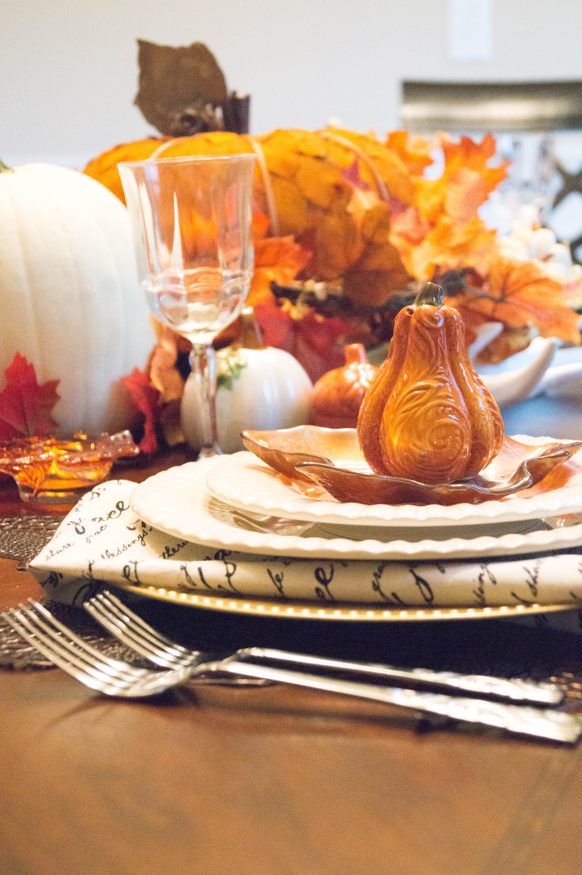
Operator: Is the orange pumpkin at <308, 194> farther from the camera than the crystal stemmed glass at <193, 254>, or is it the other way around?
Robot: orange pumpkin
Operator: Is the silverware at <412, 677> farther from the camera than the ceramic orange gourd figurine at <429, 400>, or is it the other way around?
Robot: ceramic orange gourd figurine
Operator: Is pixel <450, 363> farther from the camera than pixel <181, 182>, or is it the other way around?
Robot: pixel <181, 182>
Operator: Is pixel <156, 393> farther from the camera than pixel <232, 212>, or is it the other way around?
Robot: pixel <156, 393>
